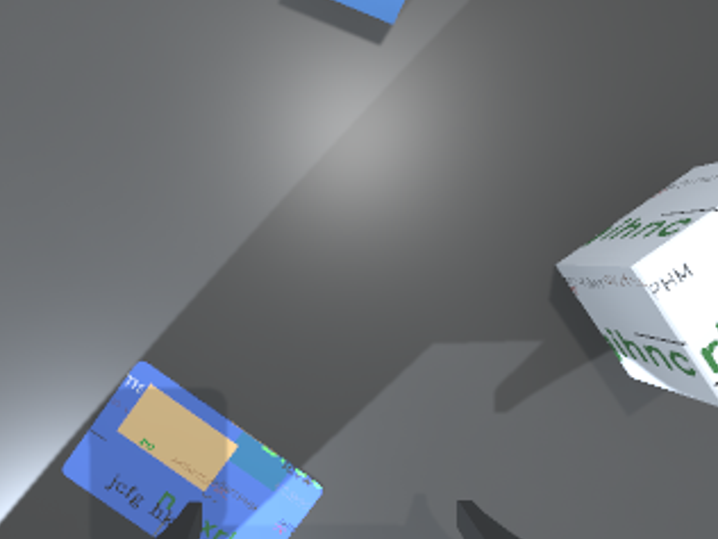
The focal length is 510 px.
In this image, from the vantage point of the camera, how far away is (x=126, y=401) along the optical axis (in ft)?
0.584

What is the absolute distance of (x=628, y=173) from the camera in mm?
205

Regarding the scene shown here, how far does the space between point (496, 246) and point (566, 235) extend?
26 millimetres

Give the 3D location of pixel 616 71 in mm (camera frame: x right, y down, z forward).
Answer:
(91, -70, 204)

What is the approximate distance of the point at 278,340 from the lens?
187 millimetres

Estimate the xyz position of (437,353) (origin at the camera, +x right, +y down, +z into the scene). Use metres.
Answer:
(0.028, 0.032, 0.196)

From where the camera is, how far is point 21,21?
171mm

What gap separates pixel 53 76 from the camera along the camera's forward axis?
0.173 meters

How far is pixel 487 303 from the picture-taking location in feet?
0.652

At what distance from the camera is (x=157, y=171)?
179 millimetres

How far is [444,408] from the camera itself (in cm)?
19.7
